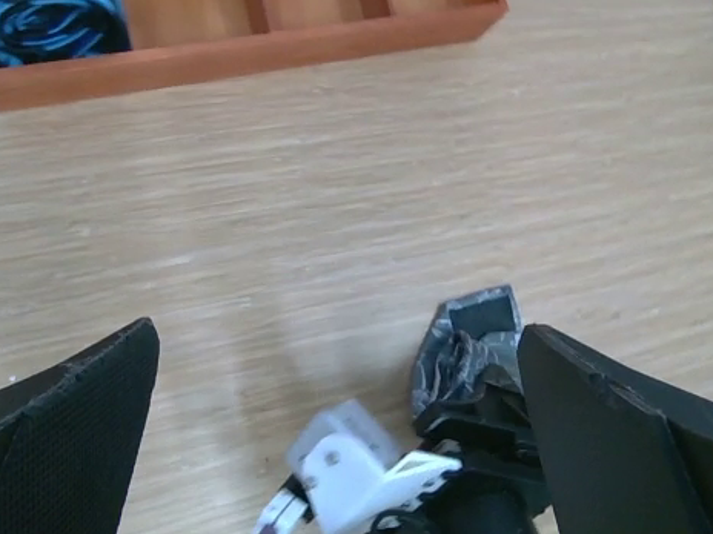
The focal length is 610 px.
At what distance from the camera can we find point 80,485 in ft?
0.340

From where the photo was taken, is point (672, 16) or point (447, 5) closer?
point (447, 5)

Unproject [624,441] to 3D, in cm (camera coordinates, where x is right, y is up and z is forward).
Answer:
(4.2, -2.7, 9.4)

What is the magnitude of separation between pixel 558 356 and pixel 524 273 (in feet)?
1.154

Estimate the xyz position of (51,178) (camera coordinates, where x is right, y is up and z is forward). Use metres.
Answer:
(-0.190, 0.055, 0.373)

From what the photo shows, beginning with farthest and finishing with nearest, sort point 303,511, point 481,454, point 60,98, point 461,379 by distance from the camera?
point 461,379
point 60,98
point 481,454
point 303,511

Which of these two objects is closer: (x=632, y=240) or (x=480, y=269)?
(x=480, y=269)

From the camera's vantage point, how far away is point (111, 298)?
0.376m

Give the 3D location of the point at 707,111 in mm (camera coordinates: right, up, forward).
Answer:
(314, 139, 533)

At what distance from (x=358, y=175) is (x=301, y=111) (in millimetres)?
60

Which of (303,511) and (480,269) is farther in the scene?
(480,269)

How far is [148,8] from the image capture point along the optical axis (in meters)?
0.397

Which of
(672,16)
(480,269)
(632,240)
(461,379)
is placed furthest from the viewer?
(672,16)

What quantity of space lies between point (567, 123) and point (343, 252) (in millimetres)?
220

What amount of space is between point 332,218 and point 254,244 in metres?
0.058

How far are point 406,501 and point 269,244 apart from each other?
192mm

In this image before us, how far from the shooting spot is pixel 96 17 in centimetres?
34.3

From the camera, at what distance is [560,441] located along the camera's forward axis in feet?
0.400

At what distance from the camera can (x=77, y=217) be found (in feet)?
1.232

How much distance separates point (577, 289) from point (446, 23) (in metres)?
0.225

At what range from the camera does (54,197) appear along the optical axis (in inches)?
14.69

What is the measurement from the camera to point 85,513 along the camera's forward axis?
10.6 centimetres

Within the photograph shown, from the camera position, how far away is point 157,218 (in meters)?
0.389
